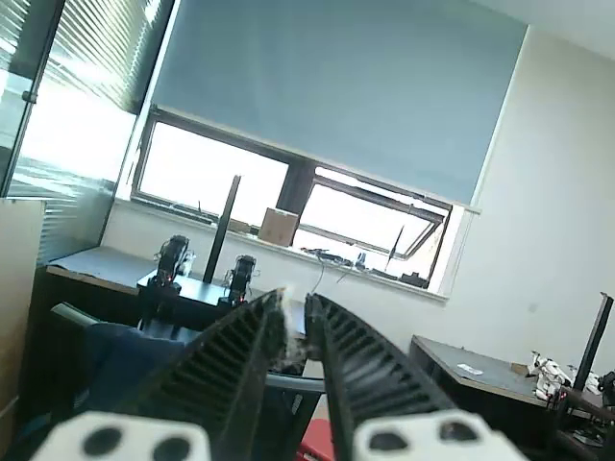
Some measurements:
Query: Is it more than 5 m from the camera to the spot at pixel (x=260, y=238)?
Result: Nope
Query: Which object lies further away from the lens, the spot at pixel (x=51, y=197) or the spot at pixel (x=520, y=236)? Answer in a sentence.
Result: In this photo, of the spot at pixel (x=51, y=197) and the spot at pixel (x=520, y=236), the more distant one is the spot at pixel (x=520, y=236).
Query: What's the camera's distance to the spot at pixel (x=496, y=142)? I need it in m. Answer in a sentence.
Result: The picture puts the spot at pixel (x=496, y=142) at a depth of 2.19 m.
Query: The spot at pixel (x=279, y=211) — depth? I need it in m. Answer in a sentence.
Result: The camera sees the spot at pixel (x=279, y=211) at a depth of 2.10 m.
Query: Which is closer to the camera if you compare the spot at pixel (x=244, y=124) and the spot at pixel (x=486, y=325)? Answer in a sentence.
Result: Of the spot at pixel (x=244, y=124) and the spot at pixel (x=486, y=325), the shallower in depth is the spot at pixel (x=244, y=124).
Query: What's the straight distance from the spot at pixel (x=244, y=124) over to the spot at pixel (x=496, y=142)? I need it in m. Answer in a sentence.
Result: The direct distance between the spot at pixel (x=244, y=124) and the spot at pixel (x=496, y=142) works out to 1.25 m.
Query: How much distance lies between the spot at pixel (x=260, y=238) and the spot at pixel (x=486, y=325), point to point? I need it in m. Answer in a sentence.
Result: Measured point to point, the spot at pixel (x=260, y=238) and the spot at pixel (x=486, y=325) are 1.26 m apart.
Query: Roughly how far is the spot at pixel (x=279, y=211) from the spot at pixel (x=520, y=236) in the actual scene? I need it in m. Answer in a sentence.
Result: The segment joining the spot at pixel (x=279, y=211) and the spot at pixel (x=520, y=236) has a length of 1.26 m.
